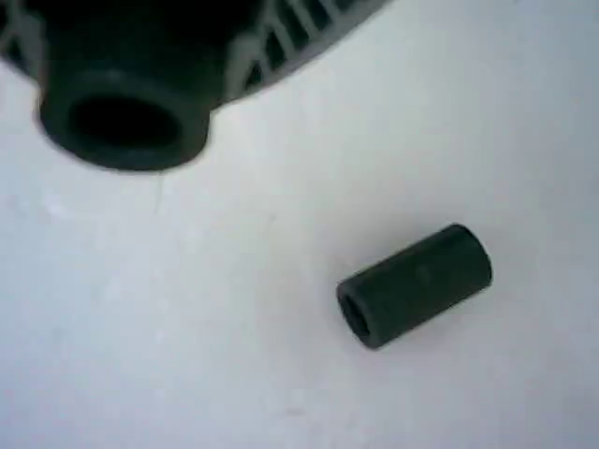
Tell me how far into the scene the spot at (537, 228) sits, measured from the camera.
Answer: 0.224 m
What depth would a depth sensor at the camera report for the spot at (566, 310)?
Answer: 0.225 m
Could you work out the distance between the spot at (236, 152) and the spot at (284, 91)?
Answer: 0.043 m
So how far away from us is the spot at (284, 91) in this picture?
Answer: 0.235 m
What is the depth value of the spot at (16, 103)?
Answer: 0.255 m
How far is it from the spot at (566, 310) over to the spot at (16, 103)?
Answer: 0.333 m
